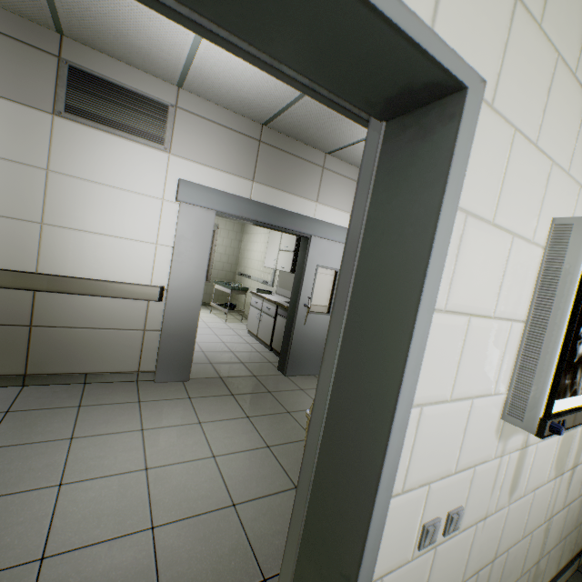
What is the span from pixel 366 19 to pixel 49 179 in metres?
3.33

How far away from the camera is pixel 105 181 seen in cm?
295

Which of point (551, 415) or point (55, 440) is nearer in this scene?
point (551, 415)

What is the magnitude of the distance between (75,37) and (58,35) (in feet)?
0.54

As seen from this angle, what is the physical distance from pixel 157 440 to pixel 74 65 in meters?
3.45

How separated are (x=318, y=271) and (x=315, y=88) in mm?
3691

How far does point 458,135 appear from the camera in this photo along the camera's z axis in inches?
24.9

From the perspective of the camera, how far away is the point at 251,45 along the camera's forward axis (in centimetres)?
61

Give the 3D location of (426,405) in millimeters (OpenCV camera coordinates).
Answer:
(356, 301, 767)

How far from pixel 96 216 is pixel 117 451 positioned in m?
2.21

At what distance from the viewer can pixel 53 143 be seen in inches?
106

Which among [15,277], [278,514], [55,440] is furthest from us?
[15,277]

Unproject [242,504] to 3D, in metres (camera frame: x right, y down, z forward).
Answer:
(-0.33, 1.45, 1.98)

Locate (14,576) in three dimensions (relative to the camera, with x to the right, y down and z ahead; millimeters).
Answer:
(-1288, 1330, 1354)

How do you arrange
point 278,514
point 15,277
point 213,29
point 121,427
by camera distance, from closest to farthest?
point 213,29 → point 278,514 → point 121,427 → point 15,277

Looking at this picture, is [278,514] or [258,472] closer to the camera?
[278,514]

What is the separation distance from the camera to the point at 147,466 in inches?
85.0

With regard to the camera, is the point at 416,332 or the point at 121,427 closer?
the point at 416,332

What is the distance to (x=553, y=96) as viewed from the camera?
82 centimetres

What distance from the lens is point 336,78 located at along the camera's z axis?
67cm

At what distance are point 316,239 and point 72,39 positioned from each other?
321 cm

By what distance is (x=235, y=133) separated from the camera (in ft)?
11.5

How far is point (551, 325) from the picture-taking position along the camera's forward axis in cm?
92
